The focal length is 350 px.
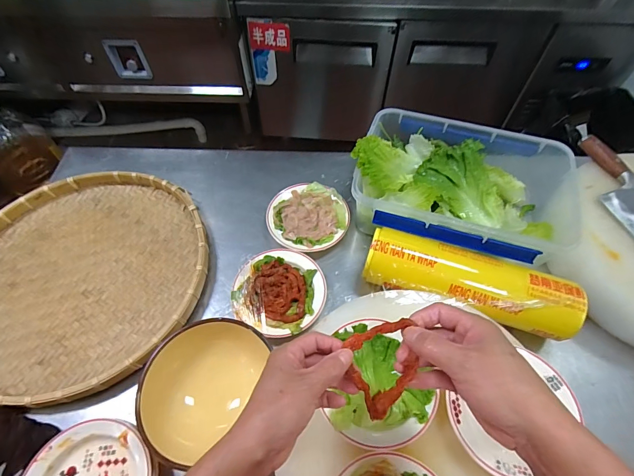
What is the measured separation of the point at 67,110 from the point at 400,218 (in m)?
1.744

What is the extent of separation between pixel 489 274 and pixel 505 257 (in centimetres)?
5.9

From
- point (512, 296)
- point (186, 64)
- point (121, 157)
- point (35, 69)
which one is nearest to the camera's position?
point (512, 296)

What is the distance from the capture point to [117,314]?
0.589 meters

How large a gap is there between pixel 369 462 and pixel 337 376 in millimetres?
160

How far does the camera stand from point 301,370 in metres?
0.316

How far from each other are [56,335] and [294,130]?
134.8 cm

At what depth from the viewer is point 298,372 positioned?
0.313 metres

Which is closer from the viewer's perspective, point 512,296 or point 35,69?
point 512,296

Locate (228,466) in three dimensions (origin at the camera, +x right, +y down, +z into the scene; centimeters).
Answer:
(-6.6, 17.1, 26.3)

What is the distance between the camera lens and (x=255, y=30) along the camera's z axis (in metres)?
1.156

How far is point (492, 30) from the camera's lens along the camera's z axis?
4.915 ft

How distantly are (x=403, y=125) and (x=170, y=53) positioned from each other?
6.352 feet

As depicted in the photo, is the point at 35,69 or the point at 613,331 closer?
the point at 613,331

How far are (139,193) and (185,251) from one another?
0.559 feet

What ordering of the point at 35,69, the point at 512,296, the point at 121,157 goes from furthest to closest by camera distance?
the point at 35,69, the point at 121,157, the point at 512,296

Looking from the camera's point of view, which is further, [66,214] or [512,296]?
[66,214]

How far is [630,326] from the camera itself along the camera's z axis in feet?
1.848

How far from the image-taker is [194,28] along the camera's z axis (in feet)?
6.453

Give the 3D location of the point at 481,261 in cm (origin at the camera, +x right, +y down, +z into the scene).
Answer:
(25.2, 3.6, 54.0)

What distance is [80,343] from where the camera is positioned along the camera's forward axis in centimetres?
56.2

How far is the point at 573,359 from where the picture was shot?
56.7cm

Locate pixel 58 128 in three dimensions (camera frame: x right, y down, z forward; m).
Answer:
(-1.219, -0.517, 1.658)
